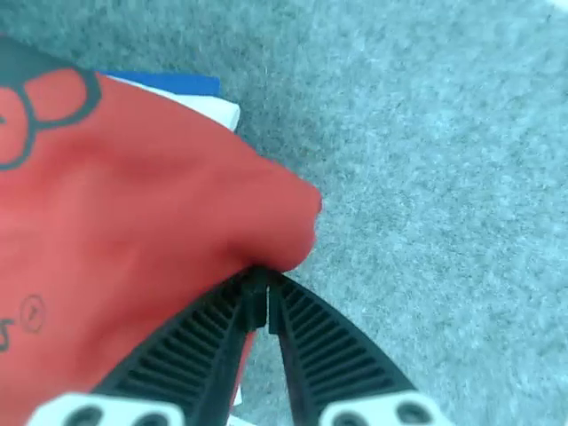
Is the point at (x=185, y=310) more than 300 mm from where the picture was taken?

no

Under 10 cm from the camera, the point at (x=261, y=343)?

no

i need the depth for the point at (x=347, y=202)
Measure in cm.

17.5 cm

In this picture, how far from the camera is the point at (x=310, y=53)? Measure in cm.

16.7 cm

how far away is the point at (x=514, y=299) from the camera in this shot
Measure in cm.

18.4 cm

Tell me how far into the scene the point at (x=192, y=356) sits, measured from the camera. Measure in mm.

92 mm

